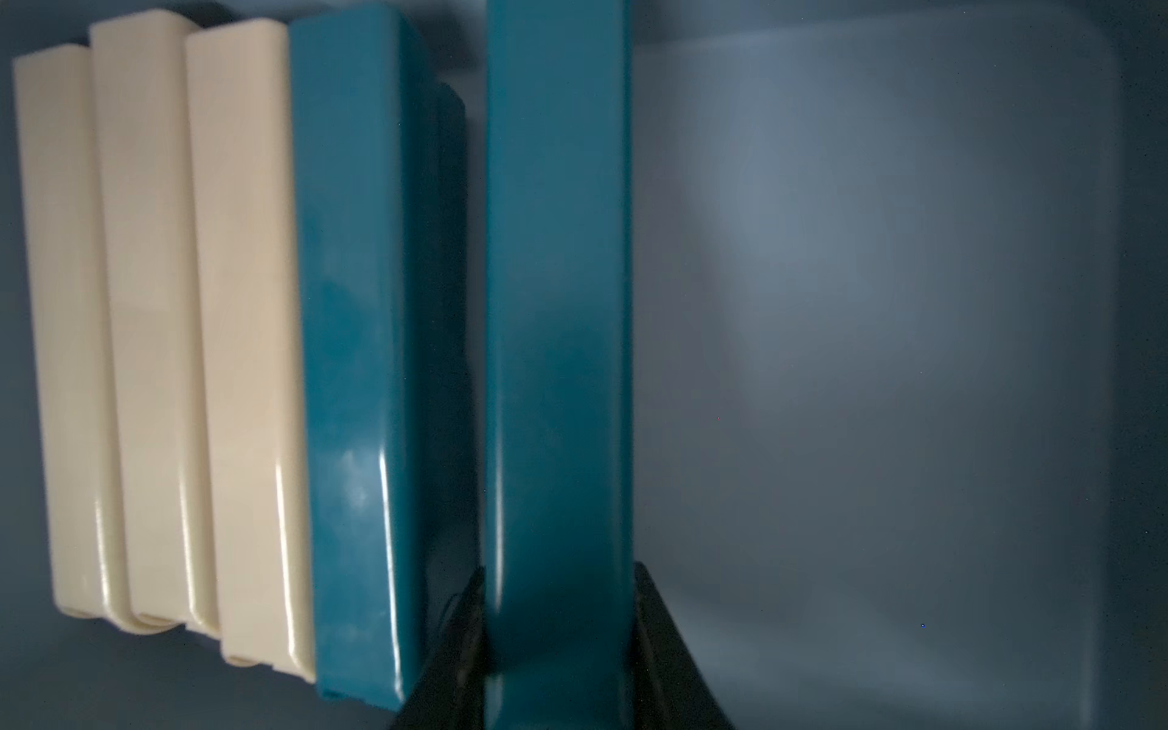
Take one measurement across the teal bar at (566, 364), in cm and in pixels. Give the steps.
Physical size ≈ 2.6 cm
Edges: (486, 364), (630, 365)
Apparent size = sqrt((630 - 486)^2 + (365 - 364)^2) = 144 px
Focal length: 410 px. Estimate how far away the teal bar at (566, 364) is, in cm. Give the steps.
Distance from the camera = focal length * physical size / apparent size = 410 * 2.6 / 144 = 7.4 cm
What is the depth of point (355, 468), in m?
0.09
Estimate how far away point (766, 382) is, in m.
0.10
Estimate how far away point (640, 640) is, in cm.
7.5
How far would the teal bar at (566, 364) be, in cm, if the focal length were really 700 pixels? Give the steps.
Distance from the camera = focal length * physical size / apparent size = 700 * 2.6 / 144 = 12.6 cm
